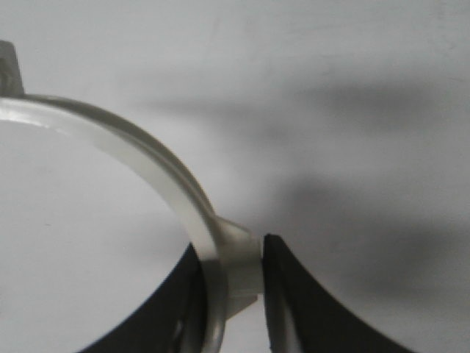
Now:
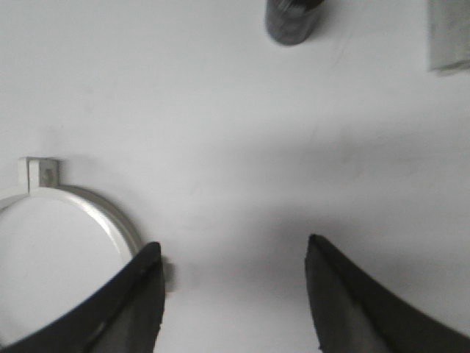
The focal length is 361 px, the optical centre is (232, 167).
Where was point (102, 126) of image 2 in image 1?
out of view
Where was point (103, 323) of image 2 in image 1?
on the gripper
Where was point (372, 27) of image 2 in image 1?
out of view
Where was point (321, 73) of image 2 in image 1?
out of view
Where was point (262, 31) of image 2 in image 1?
out of view
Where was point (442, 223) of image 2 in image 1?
[356, 132]
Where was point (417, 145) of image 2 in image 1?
[333, 42]
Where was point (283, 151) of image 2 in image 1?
[183, 50]
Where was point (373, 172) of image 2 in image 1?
[283, 74]
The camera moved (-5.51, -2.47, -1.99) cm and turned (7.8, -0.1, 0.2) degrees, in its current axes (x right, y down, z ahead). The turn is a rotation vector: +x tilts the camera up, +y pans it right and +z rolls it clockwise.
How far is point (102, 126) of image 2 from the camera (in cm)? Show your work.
Same point in image 1: out of view, so can't triangulate
Estimated depth ≈ 21.6 cm
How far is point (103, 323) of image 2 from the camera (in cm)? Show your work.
Same point in image 1: it moves with the camera, so can't triangulate
Estimated depth ≈ 7.1 cm
